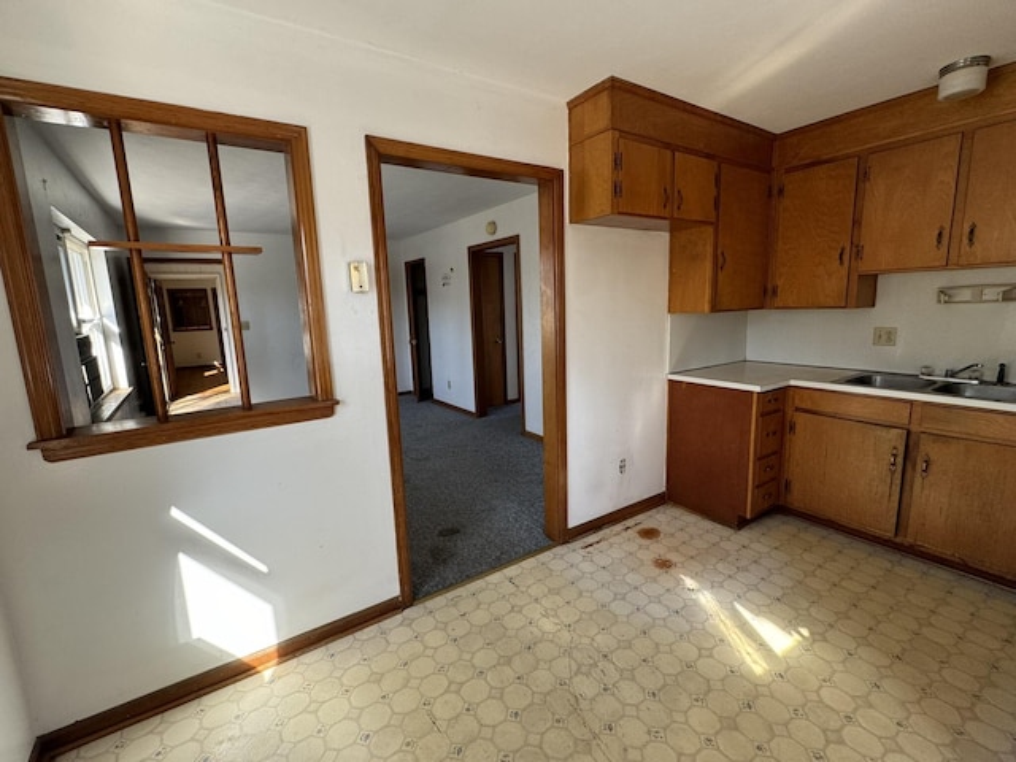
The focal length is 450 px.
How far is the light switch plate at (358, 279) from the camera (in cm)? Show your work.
Edges: (357, 260), (360, 293)
Actual size ≈ 13.4 cm
Apparent size = √((360 - 357)² + (293 - 260)²) = 33 px
Depth = focal length · actual size / apparent size = 450 · 13.4 / 33 = 182.7 cm
